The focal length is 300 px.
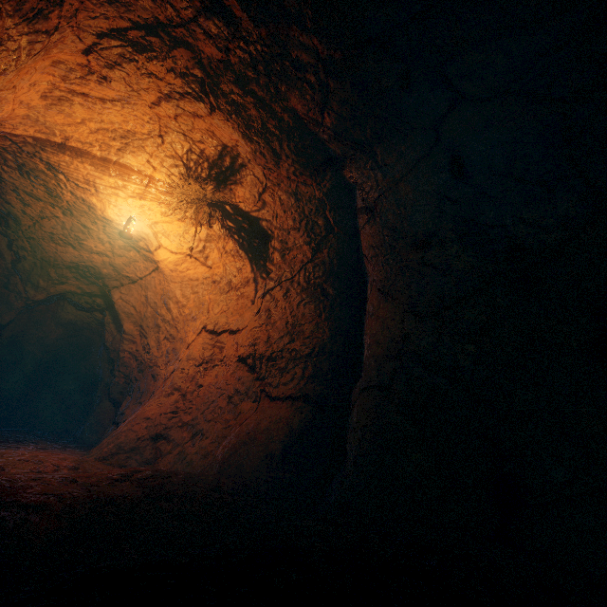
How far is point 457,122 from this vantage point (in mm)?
3842

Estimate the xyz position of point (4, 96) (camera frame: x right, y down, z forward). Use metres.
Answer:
(-4.04, -2.80, 4.09)

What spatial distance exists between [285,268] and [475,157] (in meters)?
3.18

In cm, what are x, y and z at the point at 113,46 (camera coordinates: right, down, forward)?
(-228, -308, 364)

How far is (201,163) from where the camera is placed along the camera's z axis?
17.9 ft

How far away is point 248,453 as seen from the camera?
3.54 metres

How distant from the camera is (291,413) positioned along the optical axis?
149 inches

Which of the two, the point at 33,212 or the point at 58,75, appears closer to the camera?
the point at 58,75

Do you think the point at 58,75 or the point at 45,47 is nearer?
the point at 45,47

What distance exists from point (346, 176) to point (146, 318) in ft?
19.8

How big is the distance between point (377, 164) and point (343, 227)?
1.04m

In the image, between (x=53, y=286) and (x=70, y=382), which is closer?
(x=53, y=286)

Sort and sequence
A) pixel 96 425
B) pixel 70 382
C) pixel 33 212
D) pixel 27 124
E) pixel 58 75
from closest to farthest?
pixel 58 75 < pixel 27 124 < pixel 33 212 < pixel 96 425 < pixel 70 382

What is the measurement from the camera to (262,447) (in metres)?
3.56

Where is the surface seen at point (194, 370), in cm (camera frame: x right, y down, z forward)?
(-203, 125, 568)

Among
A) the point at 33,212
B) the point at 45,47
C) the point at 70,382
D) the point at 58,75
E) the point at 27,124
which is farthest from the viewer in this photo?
the point at 70,382

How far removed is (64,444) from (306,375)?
6.01 metres

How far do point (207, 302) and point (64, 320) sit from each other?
4936mm

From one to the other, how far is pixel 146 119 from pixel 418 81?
406 cm

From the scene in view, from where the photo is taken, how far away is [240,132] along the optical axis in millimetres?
4293

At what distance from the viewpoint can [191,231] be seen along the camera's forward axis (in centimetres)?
665

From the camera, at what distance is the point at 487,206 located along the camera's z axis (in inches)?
150

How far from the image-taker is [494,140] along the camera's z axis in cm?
370
